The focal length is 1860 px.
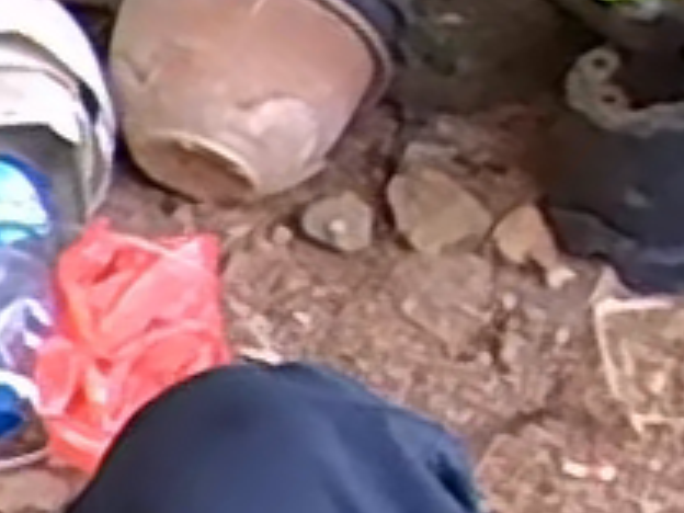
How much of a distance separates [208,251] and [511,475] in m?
0.282

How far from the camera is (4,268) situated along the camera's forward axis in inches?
50.76

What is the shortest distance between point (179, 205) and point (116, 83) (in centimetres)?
11.3

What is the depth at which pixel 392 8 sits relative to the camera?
1421mm

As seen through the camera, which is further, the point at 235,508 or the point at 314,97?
the point at 314,97

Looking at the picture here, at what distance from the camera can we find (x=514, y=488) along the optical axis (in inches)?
46.63

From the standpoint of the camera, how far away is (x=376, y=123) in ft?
4.983

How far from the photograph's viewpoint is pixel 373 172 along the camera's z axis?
1512 mm

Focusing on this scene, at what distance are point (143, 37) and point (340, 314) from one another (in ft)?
0.809

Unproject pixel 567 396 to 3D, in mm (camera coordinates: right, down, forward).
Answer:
(145, 90, 1232)

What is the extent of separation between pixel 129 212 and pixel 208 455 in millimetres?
923

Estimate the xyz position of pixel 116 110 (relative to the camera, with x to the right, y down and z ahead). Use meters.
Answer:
(-0.170, -0.110, 1.397)

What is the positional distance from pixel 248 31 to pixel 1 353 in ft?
0.962

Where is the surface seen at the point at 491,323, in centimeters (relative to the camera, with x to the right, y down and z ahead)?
(10.1, 4.6, 129.4)

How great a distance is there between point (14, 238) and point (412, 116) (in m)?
0.368

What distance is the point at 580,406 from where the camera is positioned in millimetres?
1224

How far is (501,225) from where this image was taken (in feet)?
4.445

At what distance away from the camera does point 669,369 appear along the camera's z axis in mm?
1236

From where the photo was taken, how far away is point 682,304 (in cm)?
128.3

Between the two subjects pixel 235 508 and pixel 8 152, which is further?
pixel 8 152
